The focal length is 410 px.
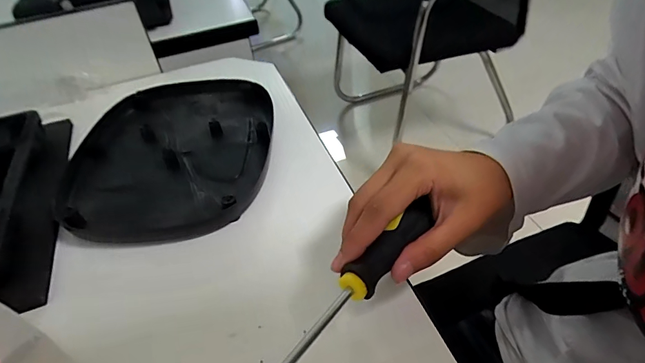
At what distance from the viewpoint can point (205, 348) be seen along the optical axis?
0.26 meters

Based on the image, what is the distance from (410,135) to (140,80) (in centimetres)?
122.0

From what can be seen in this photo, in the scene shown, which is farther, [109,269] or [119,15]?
[119,15]

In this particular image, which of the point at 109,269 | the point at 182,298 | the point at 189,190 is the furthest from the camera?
the point at 189,190

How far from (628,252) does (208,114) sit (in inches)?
15.24

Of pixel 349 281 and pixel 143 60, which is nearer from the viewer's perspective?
pixel 349 281

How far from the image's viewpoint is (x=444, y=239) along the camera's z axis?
0.25m

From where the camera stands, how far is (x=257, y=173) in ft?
1.21

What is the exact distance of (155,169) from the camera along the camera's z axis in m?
0.39

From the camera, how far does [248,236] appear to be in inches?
12.76

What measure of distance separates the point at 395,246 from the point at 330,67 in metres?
2.25

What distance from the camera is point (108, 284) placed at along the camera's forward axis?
300 millimetres

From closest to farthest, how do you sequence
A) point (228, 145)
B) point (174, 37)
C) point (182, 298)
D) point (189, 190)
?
point (182, 298), point (189, 190), point (228, 145), point (174, 37)

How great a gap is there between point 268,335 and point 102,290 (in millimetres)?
132

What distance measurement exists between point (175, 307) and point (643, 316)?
0.30 m

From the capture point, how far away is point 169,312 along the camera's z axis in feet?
0.90

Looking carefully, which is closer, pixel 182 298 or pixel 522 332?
pixel 182 298

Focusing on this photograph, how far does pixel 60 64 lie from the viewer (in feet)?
1.52

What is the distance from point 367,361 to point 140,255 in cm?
18.9

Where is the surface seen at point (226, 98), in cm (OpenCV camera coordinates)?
(-11.0, -9.5, 46.5)

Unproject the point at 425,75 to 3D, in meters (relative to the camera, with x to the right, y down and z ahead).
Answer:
(0.463, -0.474, 1.829)

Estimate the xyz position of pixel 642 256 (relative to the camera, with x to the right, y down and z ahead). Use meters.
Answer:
(0.197, 0.046, 0.250)

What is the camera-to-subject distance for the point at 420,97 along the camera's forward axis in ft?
5.03
